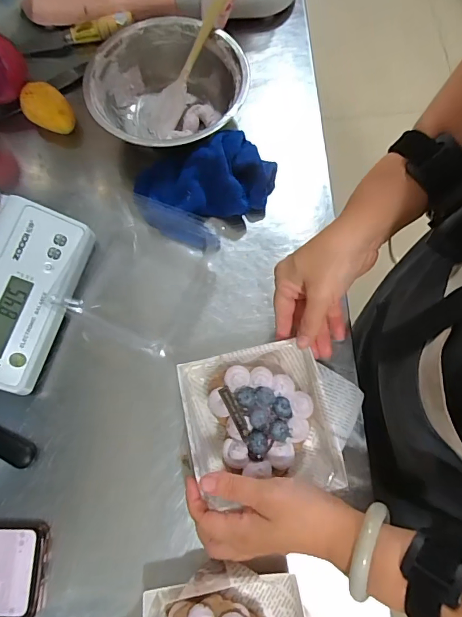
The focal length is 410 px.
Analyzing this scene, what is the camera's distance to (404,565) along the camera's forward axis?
0.857 feet

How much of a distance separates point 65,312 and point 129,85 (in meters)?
0.311

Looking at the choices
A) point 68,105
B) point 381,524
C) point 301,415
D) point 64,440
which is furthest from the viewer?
point 68,105

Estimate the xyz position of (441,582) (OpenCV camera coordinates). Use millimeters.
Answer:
(126, 164, 245)

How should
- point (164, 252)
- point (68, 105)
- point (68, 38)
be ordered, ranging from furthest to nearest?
point (68, 38), point (68, 105), point (164, 252)

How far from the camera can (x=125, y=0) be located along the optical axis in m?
0.554

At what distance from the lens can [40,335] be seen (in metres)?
0.411

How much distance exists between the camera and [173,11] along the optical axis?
0.565 meters

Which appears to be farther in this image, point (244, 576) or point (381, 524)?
point (244, 576)

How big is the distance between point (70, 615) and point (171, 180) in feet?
1.397

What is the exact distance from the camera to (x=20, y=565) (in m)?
0.370

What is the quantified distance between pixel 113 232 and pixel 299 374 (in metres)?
0.262

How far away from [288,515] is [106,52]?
528mm

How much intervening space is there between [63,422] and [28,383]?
0.053m

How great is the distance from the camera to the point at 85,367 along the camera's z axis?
0.432 meters

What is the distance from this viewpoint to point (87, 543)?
377 mm

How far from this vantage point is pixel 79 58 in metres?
0.582

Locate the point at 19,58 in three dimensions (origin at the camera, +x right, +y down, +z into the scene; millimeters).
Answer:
(-262, -309, 506)

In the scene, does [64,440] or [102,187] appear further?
[102,187]

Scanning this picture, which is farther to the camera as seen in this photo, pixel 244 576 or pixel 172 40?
pixel 172 40

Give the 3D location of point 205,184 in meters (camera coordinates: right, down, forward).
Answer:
(-0.027, -0.133, 0.441)

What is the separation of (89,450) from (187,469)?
10.1cm

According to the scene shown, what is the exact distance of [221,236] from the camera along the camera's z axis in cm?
46.3
